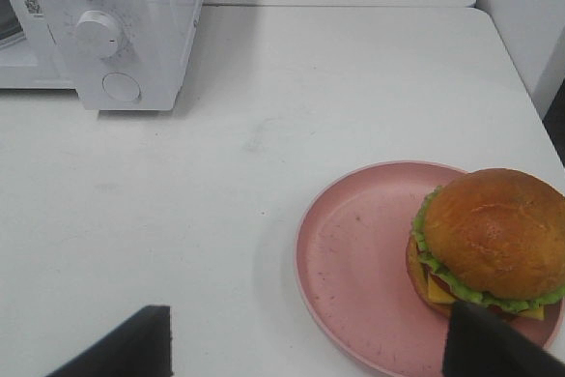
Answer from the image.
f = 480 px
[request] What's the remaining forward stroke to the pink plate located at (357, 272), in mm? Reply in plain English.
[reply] Moving straight along its axis, the tool tip reaches the level of the pink plate located at (357, 272) after 254 millimeters.
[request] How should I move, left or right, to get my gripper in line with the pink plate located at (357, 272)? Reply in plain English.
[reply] To grasp the pink plate located at (357, 272), the jaws have to slide right.
